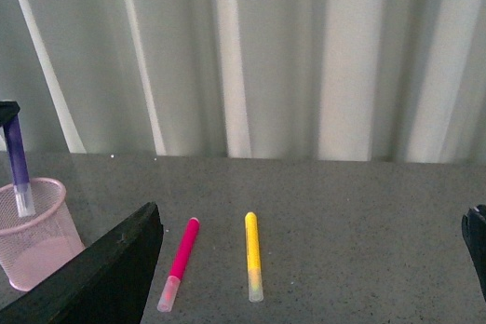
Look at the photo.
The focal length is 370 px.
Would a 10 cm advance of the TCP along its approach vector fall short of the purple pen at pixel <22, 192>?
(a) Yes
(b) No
(a) Yes
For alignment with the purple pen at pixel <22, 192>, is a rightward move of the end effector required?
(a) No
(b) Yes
(a) No
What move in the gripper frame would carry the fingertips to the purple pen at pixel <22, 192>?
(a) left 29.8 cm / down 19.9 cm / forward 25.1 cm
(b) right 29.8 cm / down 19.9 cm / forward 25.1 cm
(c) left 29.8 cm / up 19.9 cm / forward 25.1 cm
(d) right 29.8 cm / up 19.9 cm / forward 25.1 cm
(a) left 29.8 cm / down 19.9 cm / forward 25.1 cm
